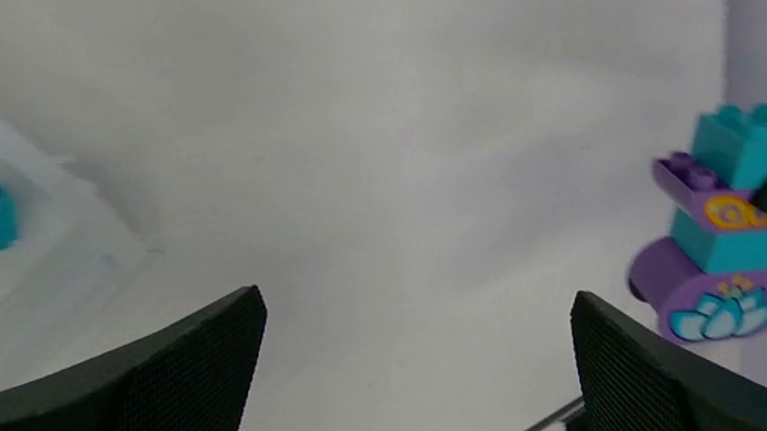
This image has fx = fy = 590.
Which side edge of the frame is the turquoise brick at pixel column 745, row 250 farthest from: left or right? left
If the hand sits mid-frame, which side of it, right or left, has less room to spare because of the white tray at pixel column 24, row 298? left
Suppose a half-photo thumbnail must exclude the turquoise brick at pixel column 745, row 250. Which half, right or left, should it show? left
